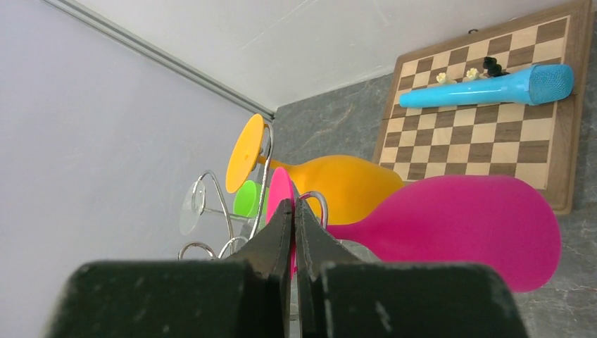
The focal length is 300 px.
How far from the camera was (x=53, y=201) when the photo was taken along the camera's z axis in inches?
27.55

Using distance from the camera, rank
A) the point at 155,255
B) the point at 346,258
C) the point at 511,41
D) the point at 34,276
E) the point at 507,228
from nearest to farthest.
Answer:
the point at 346,258 → the point at 507,228 → the point at 511,41 → the point at 34,276 → the point at 155,255

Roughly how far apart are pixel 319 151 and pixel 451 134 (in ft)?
1.108

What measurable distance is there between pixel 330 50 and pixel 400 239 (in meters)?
0.569

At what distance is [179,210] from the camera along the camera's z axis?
87.5cm

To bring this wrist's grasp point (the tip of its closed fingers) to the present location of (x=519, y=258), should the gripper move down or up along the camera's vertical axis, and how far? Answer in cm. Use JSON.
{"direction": "down", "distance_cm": 3.3}

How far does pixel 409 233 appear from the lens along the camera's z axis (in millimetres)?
174

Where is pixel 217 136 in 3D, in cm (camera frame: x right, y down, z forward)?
(-25.0, -10.4, 95.0)

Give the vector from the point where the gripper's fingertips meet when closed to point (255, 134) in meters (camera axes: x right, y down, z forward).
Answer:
(-0.035, -0.048, 0.113)

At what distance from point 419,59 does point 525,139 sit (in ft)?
0.853

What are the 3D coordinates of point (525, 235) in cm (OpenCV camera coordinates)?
(13.2, 3.8, 17.4)

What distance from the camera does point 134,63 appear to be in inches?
31.79

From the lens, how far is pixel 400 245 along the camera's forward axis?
17.3 cm

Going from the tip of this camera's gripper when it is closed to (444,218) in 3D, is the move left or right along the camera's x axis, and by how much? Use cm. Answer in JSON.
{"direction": "right", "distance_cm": 8.6}

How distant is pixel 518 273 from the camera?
173mm

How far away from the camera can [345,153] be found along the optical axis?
0.679 meters

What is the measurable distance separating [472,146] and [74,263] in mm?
876

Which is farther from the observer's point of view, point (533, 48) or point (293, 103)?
point (293, 103)

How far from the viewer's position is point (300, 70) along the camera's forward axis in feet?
2.501

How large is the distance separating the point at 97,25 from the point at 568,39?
0.932 metres

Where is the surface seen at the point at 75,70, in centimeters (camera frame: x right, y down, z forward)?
(-53.6, -24.2, 72.9)

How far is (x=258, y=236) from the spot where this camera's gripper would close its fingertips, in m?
0.054

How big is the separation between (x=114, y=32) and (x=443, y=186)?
0.872m

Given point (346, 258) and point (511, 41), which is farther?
point (511, 41)

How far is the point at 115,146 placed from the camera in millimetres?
779

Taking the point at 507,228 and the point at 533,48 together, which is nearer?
the point at 507,228

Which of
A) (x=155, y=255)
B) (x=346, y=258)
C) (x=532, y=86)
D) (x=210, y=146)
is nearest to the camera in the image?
(x=346, y=258)
